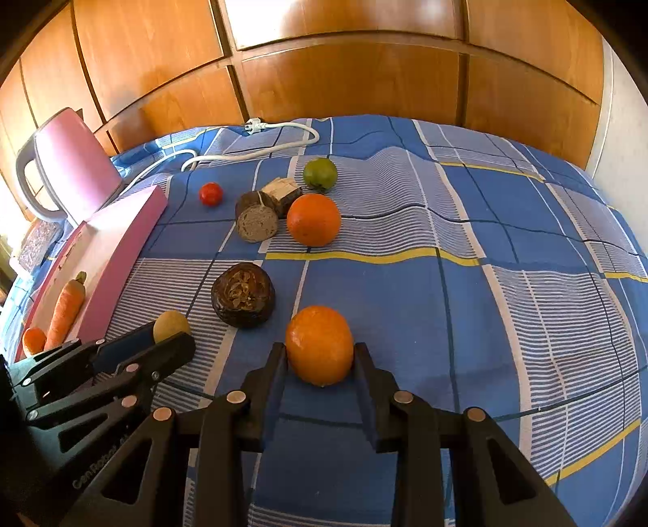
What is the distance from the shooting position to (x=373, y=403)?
77 mm

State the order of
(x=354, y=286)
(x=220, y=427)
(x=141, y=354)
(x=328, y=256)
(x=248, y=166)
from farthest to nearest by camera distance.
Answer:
1. (x=248, y=166)
2. (x=328, y=256)
3. (x=354, y=286)
4. (x=141, y=354)
5. (x=220, y=427)

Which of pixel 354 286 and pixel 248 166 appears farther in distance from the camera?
pixel 248 166

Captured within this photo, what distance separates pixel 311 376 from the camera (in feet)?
0.35

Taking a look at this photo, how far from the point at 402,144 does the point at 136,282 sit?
1.043 ft

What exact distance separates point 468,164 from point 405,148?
0.271ft

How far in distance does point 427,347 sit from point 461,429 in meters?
0.06

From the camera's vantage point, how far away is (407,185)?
0.20m

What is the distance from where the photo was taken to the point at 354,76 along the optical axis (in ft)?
0.98

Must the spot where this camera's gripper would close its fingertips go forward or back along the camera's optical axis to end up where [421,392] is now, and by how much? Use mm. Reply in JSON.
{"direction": "back", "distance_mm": 21}

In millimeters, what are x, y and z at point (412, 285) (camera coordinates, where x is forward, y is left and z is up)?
(147, -58, -2)

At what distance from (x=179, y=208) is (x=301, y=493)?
0.30m

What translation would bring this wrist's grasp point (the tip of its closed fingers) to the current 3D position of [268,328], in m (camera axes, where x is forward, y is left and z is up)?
(0.017, 0.031, 0.009)

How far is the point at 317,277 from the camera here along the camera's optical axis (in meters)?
0.17

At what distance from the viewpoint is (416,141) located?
0.892 ft

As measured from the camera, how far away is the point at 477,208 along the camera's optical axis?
188mm

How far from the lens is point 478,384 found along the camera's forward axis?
0.10 metres

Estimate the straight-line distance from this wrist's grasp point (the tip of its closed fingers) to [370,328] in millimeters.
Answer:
30

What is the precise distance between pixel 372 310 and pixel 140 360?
13.1 cm

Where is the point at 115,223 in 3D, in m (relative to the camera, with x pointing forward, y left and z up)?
(0.215, 0.239, 0.070)

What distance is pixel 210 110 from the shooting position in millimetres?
359

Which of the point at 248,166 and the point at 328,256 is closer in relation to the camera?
the point at 328,256

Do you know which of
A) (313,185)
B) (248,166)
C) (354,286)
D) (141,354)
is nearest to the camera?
(141,354)

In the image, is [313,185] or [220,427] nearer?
[220,427]

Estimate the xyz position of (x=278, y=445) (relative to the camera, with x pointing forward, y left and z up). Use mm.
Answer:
(101, 20, -79)

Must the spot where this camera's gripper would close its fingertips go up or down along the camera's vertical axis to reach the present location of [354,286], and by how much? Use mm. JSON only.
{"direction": "up", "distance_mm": 34}

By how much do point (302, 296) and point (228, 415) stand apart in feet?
0.32
